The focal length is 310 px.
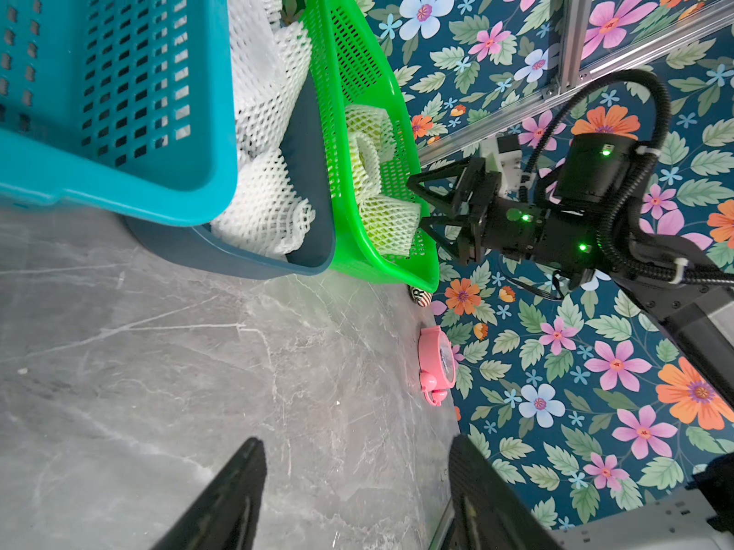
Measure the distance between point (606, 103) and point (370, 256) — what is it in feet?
2.297

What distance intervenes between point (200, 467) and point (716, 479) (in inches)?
18.92

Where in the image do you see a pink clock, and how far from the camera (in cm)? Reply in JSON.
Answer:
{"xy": [436, 363], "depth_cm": 57.2}

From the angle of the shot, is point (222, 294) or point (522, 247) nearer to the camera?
point (222, 294)

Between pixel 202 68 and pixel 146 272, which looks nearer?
pixel 202 68

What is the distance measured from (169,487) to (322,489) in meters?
0.149

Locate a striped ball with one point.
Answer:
(420,296)

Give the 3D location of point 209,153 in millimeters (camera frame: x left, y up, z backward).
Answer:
(70, 51, -137)

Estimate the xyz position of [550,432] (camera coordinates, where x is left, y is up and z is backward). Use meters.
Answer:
(-0.399, -0.322, -0.672)

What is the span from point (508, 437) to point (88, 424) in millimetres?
784

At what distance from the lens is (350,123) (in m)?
0.425

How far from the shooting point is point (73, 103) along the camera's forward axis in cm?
17.8

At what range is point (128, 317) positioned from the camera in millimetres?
184

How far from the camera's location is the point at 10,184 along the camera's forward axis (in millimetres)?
78

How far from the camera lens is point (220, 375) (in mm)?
228

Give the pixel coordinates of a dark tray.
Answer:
[232, 253]

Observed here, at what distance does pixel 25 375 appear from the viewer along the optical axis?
142 millimetres

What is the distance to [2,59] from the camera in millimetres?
161

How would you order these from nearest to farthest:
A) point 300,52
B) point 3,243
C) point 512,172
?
point 3,243 < point 300,52 < point 512,172

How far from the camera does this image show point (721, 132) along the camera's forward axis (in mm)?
568
